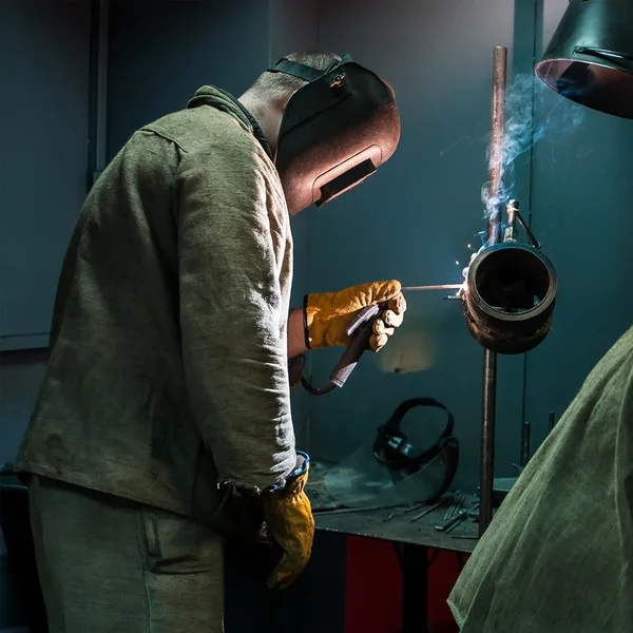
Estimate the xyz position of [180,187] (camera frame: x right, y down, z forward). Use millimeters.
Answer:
(-244, -233, 1440)

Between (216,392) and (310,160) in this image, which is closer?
(216,392)

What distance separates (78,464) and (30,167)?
1.61 meters

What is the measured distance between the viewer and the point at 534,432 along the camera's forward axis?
105 inches

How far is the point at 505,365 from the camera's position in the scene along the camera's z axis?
270 centimetres

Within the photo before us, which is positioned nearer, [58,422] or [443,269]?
[58,422]

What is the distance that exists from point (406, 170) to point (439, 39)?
1.51 ft

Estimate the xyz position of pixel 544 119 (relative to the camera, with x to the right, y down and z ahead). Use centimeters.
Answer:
(74, -64, 259)

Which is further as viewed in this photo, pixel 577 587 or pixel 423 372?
pixel 423 372

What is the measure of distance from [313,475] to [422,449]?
1.29ft

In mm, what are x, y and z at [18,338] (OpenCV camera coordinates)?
(-991, 72, 2658)

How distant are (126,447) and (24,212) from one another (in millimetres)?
1550

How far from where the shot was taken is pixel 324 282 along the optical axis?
3.04 metres

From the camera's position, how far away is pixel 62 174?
289 centimetres

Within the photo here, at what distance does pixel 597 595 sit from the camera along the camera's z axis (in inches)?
33.7

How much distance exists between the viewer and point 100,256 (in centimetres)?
151

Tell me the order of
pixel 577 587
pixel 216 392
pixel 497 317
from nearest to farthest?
pixel 577 587 < pixel 216 392 < pixel 497 317

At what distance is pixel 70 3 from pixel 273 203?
1833 mm

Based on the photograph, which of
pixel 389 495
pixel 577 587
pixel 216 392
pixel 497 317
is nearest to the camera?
pixel 577 587

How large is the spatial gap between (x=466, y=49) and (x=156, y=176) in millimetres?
1636

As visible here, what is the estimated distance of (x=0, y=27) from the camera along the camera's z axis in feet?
8.40

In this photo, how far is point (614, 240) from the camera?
8.32ft

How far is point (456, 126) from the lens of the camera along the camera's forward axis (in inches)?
110
